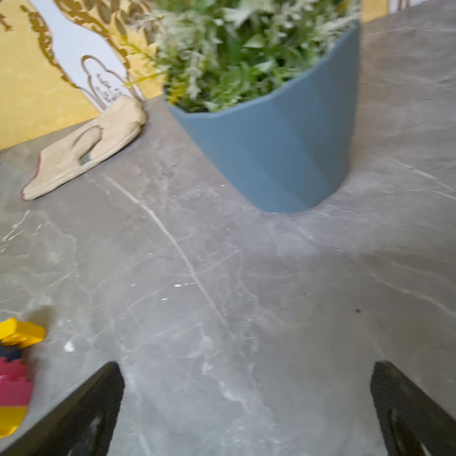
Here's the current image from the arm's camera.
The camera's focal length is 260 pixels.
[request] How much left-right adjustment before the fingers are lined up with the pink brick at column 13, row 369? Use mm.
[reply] Close to 234 mm to the left.
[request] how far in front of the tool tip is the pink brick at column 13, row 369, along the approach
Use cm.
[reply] I'd say 11.1 cm.
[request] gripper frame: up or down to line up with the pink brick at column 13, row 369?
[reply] Move down.
